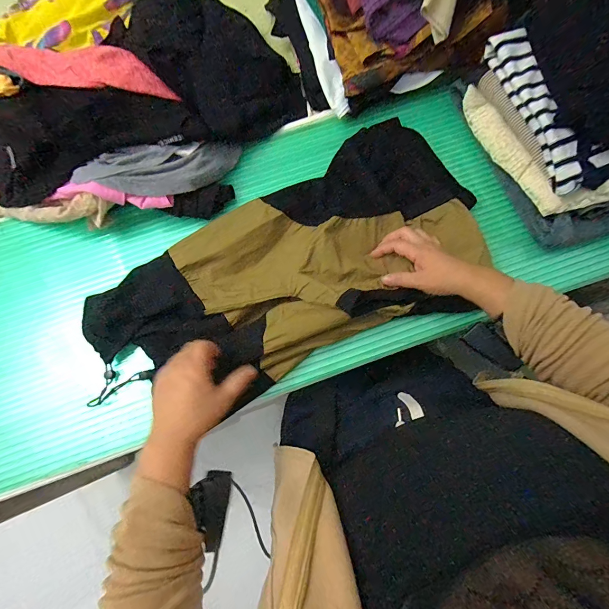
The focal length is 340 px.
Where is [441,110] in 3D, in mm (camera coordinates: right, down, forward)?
(227, -321, 565)

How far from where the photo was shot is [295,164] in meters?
0.553

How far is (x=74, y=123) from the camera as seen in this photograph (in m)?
0.498

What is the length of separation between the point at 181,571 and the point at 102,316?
0.337 m

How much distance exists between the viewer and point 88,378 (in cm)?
54.2

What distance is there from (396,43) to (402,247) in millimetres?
299

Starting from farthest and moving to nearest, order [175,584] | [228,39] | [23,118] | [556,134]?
[228,39] > [23,118] > [556,134] > [175,584]

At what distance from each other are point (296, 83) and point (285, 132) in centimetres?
13.2

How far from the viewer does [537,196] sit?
19.05 inches

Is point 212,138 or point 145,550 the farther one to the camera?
point 212,138

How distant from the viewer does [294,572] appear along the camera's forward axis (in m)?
0.195

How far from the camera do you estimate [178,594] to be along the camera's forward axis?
0.301 m

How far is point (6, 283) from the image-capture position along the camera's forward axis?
53.7 centimetres

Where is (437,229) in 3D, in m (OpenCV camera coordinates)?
(0.196, -0.111, 0.504)

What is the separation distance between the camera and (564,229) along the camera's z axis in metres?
0.490

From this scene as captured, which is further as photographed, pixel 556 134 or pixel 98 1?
pixel 98 1

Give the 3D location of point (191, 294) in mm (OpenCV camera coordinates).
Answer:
(-162, -15, 489)

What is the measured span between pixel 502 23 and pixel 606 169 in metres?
0.274

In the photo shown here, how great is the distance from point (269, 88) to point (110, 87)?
0.861 ft

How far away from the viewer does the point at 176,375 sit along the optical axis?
384 mm

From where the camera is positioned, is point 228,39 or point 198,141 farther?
point 228,39

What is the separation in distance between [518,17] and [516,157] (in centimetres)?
21.2

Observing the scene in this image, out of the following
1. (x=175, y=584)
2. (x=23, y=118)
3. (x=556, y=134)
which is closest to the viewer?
(x=175, y=584)
